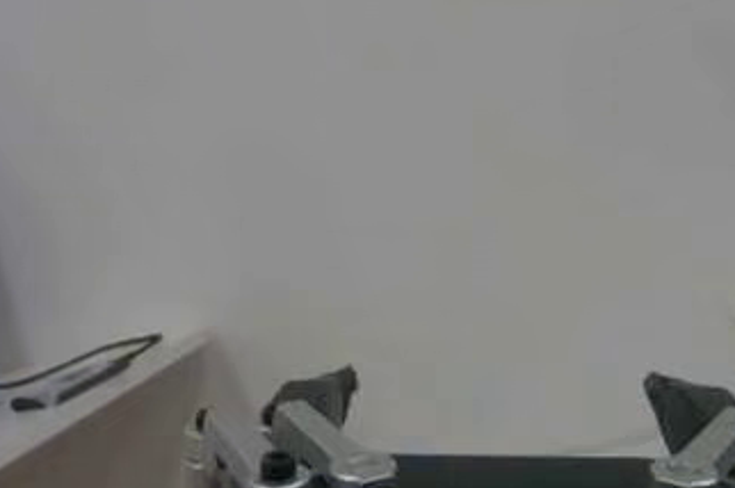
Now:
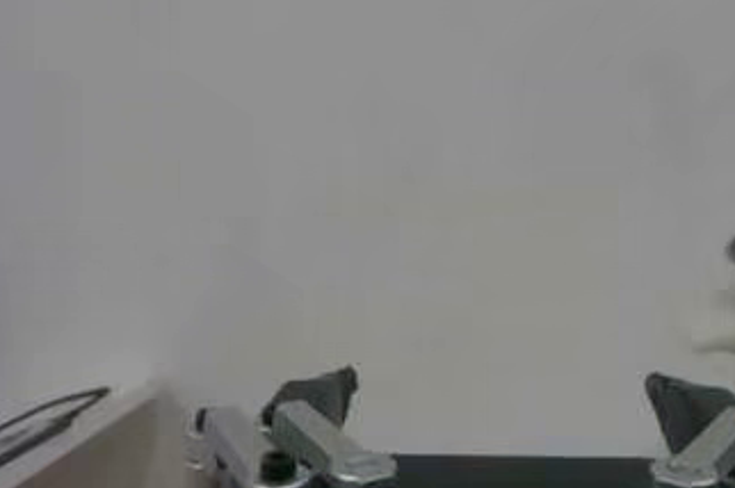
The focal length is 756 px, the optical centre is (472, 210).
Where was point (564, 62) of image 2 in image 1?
[615, 35]
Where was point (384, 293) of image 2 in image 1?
[427, 256]
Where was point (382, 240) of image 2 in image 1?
[427, 204]
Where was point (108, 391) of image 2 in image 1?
[161, 337]
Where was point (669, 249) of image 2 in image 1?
[711, 226]
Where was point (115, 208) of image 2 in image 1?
[170, 163]
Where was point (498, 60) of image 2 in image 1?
[549, 31]
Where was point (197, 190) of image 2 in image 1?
[250, 148]
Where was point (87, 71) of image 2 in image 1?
[148, 29]
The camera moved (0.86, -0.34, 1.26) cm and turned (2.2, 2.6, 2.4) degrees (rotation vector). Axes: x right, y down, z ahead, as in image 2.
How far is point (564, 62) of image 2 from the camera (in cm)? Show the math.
Match in image 1: (615, 35)
Lens distortion: small
With the camera's turn undone = (615, 35) rotated by (-2.2, -2.6, -2.4) degrees = (572, 61)
Shift in x = 572 - 564 = 8 px, too small to triangulate
Depth: about 67.9 cm
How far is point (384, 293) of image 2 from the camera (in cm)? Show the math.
Match in image 1: (427, 256)
Lens distortion: small
With the camera's turn undone = (427, 256) rotated by (-2.2, -2.6, -2.4) degrees = (395, 288)
Shift in x = 395 - 384 = 11 px
Pixels from centre = 395 - 472 = -77 px
Depth = (focal length * move right - pixels from centre * move ahead) / shift = (756 * 0.86 - (-77) * 1.26) / 11 = (650.16 - (-97.02)) / 11 = 747.18 / 11 = 67.9 cm
